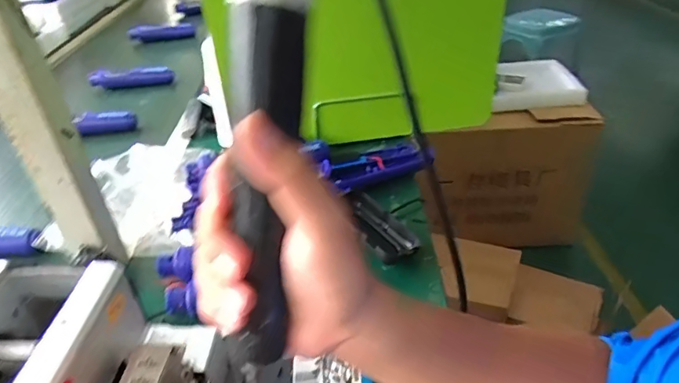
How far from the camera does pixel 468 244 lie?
1269 millimetres

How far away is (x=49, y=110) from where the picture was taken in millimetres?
444

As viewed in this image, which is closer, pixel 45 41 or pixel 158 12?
pixel 45 41

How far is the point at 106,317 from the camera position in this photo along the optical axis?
33.0 cm

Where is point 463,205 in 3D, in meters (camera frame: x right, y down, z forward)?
(0.372, 0.041, 1.497)

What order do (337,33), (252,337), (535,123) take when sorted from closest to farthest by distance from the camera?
(252,337) < (337,33) < (535,123)

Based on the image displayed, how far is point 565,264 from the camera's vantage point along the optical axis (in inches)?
61.22

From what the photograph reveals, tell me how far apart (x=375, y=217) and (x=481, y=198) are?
0.987 m

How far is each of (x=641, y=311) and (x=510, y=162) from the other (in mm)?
495

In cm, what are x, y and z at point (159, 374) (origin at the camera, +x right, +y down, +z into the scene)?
(-11.9, 12.1, 33.0)

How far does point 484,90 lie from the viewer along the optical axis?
1170 millimetres

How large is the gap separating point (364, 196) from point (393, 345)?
1.068 ft

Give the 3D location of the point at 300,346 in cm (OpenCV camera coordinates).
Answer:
(-2.1, 8.4, 27.1)

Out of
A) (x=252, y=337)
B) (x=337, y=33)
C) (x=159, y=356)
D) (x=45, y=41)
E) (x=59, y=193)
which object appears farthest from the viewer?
(x=45, y=41)

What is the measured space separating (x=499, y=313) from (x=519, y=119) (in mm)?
544

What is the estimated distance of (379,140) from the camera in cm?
75.1

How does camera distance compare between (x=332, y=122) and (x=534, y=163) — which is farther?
(x=534, y=163)

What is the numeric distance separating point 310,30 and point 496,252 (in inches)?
31.89

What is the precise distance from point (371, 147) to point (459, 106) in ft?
1.909

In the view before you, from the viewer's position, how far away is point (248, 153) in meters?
0.217

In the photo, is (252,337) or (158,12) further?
(158,12)

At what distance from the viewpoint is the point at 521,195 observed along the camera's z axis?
147.5cm

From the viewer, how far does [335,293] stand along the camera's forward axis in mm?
243
